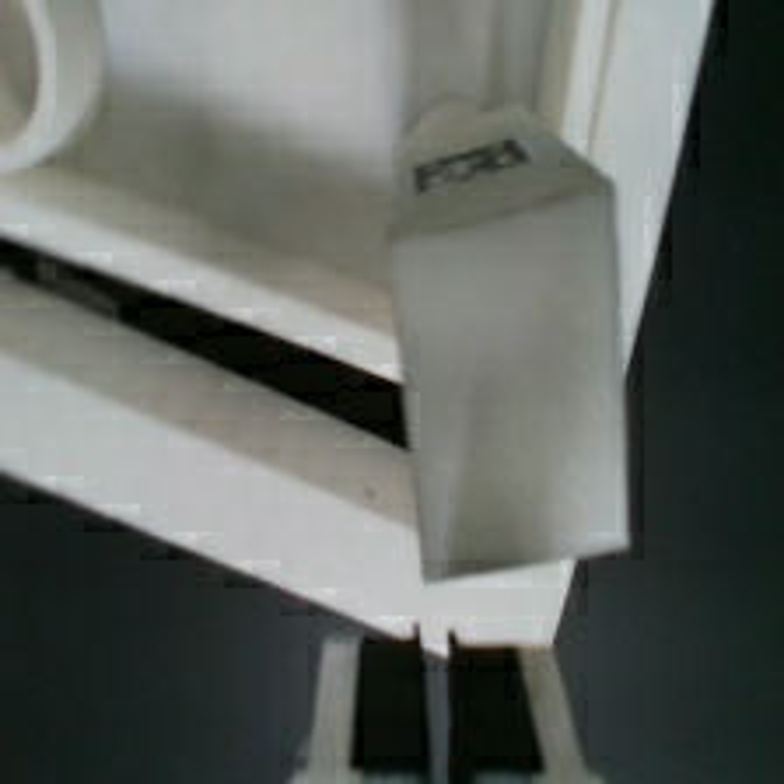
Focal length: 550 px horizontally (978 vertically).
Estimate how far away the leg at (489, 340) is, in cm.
8.1
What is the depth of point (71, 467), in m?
0.15
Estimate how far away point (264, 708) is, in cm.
20.2
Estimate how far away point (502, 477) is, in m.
0.09
